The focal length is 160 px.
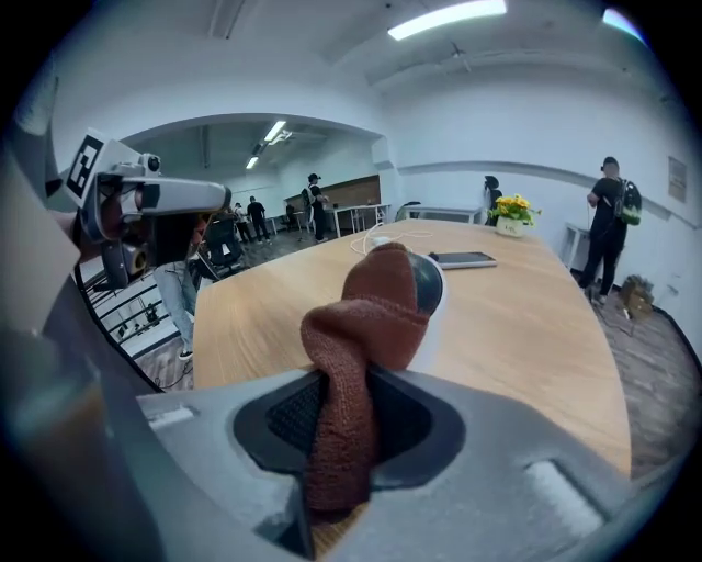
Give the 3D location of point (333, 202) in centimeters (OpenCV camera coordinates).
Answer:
(-55.1, -229.6, 449.6)

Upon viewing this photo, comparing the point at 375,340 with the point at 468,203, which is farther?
the point at 468,203

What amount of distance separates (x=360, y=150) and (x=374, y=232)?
3.66 m

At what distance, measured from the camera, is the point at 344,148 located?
11.157 feet

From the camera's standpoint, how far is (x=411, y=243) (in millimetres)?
526

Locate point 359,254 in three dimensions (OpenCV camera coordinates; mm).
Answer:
(18, -81, 475)

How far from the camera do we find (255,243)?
199.75 inches

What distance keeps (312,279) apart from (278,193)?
7384 mm

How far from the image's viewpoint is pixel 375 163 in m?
2.84

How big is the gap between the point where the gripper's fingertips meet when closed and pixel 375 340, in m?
0.03

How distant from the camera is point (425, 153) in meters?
2.33

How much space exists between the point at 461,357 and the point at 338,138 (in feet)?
16.05

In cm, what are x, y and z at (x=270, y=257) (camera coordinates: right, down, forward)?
(-182.9, -54.1, 341.6)

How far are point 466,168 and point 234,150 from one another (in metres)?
6.12

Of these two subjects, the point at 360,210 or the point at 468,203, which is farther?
the point at 360,210

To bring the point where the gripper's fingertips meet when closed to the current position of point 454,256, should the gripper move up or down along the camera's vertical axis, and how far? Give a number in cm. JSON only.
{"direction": "up", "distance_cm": 11.4}

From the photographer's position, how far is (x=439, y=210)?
1.94m

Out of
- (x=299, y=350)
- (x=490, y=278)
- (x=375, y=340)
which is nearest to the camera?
(x=375, y=340)

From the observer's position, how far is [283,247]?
4.02m

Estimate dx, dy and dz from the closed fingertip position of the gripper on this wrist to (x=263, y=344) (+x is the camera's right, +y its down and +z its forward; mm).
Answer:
(-112, 30, 90)

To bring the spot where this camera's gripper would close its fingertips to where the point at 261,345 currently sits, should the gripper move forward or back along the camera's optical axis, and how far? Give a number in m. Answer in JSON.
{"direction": "forward", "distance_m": 0.088}

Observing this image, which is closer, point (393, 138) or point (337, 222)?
point (393, 138)

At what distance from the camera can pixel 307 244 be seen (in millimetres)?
3951

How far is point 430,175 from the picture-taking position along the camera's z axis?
255.0cm

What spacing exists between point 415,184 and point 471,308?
11.244 feet

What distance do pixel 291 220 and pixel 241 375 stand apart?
670.5 cm

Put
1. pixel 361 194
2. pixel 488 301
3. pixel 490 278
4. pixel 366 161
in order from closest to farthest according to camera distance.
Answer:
1. pixel 488 301
2. pixel 490 278
3. pixel 366 161
4. pixel 361 194
